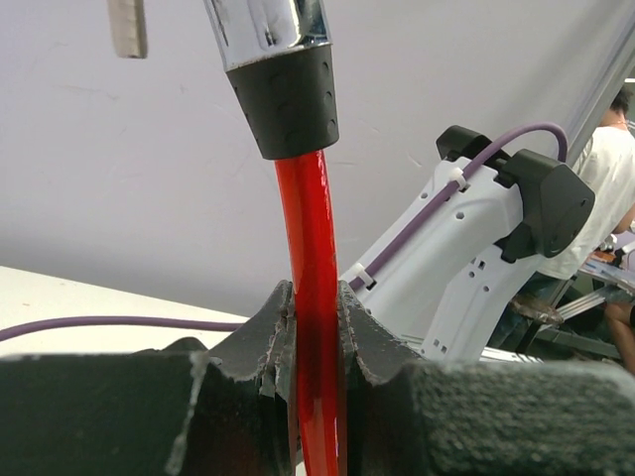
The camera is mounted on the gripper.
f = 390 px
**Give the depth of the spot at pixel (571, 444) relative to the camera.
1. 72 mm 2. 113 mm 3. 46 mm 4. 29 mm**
4

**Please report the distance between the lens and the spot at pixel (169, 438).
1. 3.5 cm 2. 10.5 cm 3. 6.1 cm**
1

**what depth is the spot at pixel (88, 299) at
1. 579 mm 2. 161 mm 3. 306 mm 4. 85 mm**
1

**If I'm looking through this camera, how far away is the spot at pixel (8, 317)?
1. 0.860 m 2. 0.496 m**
2

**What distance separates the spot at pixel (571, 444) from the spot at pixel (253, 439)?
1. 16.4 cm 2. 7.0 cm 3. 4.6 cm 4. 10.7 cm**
3

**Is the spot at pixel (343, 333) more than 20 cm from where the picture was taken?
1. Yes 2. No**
2

